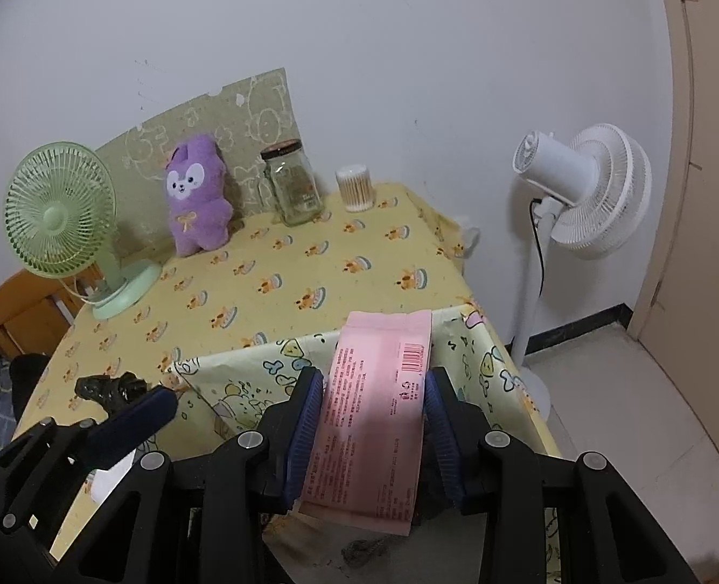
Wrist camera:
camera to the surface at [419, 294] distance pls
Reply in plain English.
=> Looks like 351mm.
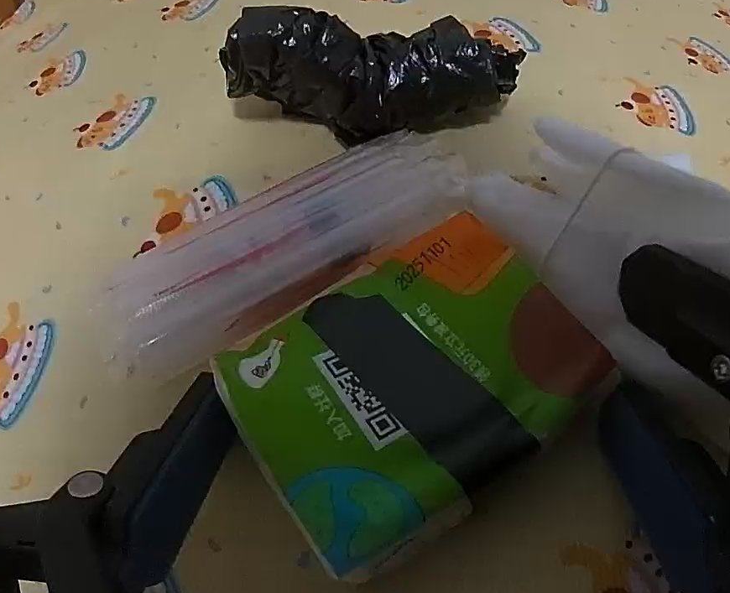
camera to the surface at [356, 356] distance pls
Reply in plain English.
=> Looks like 105mm.
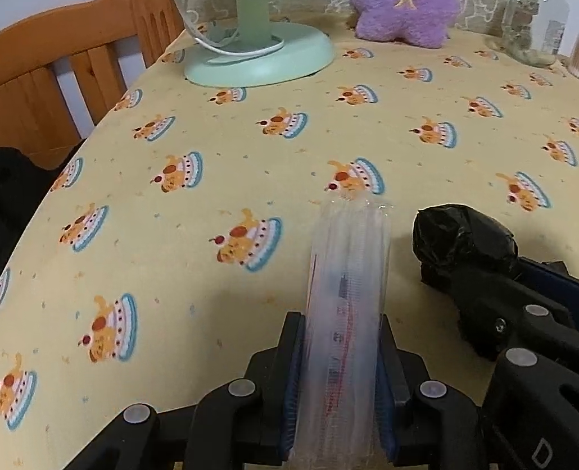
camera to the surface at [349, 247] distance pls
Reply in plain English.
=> Looks like 121mm.
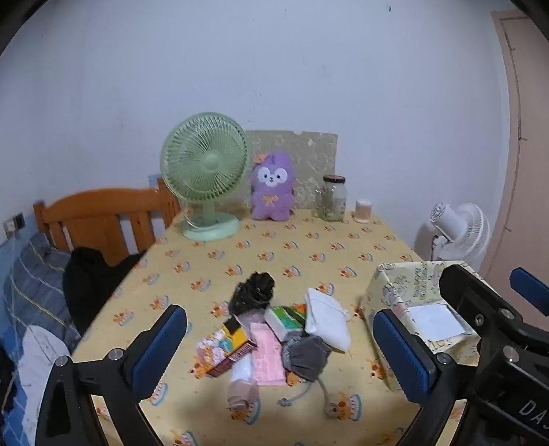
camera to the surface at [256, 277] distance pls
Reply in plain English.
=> Looks like 315mm.
